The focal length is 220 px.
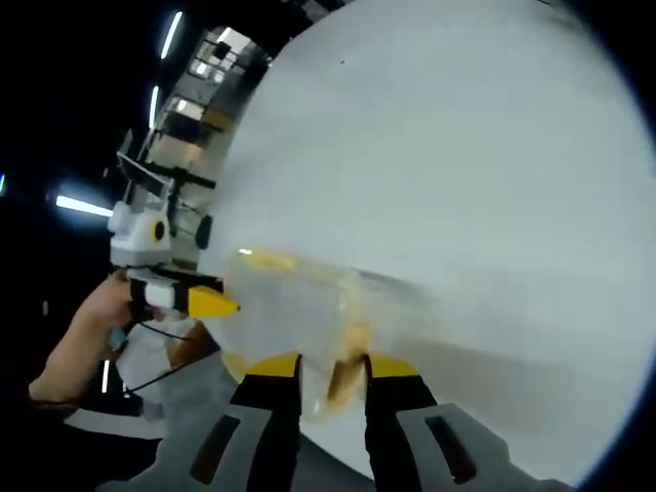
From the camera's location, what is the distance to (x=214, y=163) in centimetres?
347.2

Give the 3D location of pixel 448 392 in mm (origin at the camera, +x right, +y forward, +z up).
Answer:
(88, 122, -106)

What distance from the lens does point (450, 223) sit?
149mm

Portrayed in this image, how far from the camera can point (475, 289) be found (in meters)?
0.128

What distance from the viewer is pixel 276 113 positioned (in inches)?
16.46

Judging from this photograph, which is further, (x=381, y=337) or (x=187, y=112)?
(x=187, y=112)

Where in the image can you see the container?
(297, 297)

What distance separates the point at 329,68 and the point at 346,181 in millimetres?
305

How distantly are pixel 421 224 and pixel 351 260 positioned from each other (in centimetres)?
7.5

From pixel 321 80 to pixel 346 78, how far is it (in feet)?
0.272

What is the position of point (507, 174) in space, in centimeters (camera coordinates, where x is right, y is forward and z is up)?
(13.5, 11.8, 6.0)

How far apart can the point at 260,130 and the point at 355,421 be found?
1.913ft

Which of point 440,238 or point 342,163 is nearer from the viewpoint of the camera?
point 440,238

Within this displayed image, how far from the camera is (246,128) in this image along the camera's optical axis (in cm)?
55.1

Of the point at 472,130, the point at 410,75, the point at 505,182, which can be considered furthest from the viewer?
the point at 410,75

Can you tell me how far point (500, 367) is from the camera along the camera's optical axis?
0.101m

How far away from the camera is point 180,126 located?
3.480 m

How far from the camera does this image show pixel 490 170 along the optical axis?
0.128 meters
